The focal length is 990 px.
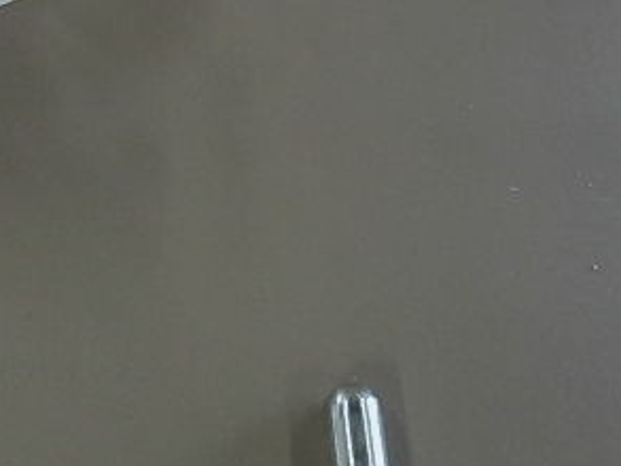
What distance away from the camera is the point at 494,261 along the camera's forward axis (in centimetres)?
43.2

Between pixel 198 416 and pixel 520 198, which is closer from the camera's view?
pixel 198 416

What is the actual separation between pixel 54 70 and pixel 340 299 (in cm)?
16.1

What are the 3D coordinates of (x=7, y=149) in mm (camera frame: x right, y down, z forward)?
(-130, -36, 424)

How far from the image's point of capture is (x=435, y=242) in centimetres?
43.2

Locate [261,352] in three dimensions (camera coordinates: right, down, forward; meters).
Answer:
(-0.020, 0.050, 0.415)

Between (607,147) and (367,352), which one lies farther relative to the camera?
(607,147)

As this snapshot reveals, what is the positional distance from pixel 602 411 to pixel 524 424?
35 mm

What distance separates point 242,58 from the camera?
1.452ft

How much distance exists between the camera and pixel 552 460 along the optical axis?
1.365 feet

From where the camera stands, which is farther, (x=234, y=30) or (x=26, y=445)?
(x=234, y=30)

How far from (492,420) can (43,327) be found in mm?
192

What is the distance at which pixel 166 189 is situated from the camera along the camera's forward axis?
16.80 inches

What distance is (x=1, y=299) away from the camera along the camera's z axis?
1.347ft

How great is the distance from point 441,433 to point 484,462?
0.021 metres

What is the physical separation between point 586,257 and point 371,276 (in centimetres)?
9.6

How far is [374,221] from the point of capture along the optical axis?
431mm

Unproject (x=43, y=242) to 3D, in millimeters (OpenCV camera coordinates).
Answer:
(-113, 4, 417)

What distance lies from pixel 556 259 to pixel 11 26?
262 mm

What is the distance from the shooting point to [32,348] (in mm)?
407

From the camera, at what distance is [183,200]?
42.6cm
